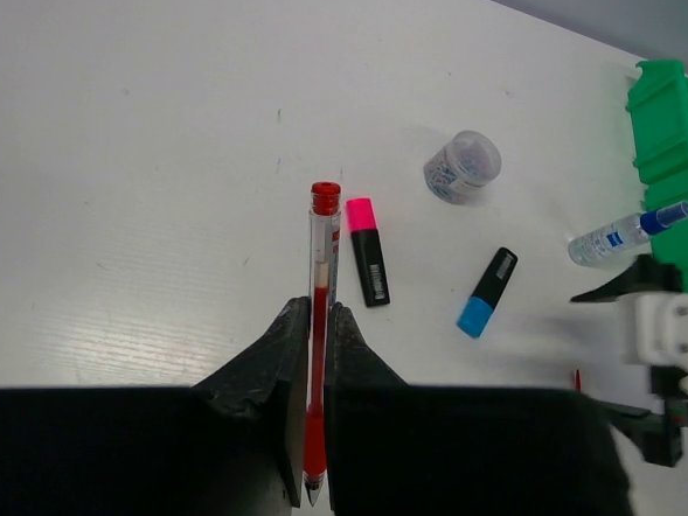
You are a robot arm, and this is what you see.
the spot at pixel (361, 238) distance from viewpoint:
43.1cm.
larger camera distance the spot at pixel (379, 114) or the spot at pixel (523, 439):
The spot at pixel (379, 114).
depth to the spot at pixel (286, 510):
8.1cm.
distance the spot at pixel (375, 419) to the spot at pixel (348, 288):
39.6cm.
